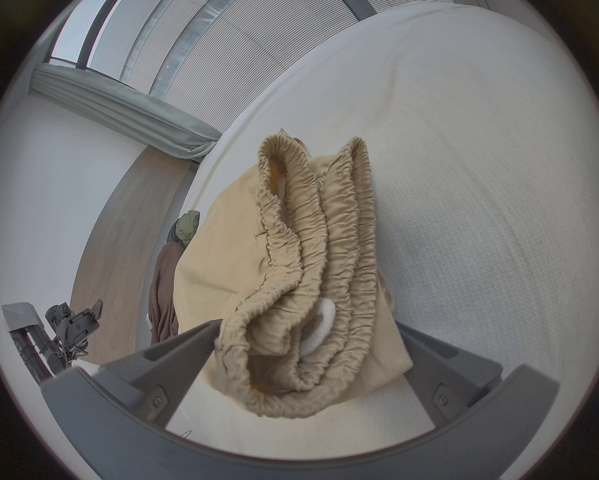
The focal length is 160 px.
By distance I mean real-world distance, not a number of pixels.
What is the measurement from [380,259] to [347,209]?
3.3cm

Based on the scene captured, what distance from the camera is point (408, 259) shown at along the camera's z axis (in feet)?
0.239

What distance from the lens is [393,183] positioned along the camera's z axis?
0.091 metres

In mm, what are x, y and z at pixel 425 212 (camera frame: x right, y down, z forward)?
(68, -15, 73)

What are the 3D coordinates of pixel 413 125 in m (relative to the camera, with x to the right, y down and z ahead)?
(0.085, -0.085, 0.089)

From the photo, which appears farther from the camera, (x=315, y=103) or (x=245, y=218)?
(x=315, y=103)

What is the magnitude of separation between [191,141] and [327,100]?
1.247 m

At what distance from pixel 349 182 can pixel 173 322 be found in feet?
1.552

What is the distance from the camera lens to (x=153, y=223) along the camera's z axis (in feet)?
2.516

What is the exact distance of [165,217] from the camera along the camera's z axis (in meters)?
0.835

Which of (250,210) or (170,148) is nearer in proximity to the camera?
(250,210)

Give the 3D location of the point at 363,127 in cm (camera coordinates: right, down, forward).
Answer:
(5.7, -10.0, 12.1)

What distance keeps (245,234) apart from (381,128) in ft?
0.488

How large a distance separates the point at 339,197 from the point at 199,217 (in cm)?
48.2

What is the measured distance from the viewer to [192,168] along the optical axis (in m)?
1.094

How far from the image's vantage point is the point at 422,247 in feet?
0.228

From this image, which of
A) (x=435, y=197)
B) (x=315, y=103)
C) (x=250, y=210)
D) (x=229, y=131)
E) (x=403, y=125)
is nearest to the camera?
(x=435, y=197)

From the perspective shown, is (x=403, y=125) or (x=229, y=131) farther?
(x=229, y=131)

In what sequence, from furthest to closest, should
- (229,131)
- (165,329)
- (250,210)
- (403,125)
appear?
1. (229,131)
2. (165,329)
3. (250,210)
4. (403,125)

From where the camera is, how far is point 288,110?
26.0 centimetres

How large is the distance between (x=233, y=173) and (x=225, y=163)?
0.533 ft

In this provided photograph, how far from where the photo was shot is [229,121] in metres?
1.018

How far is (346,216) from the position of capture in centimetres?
8.1
